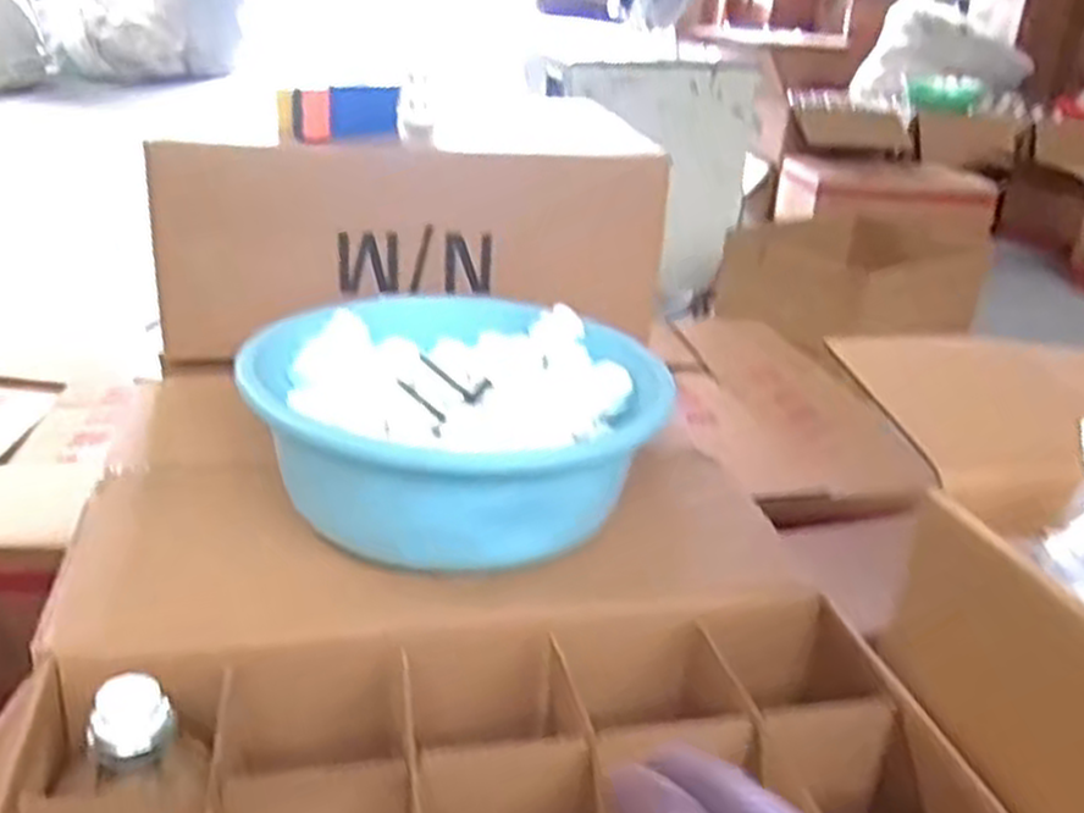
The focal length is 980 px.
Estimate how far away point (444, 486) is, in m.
0.832
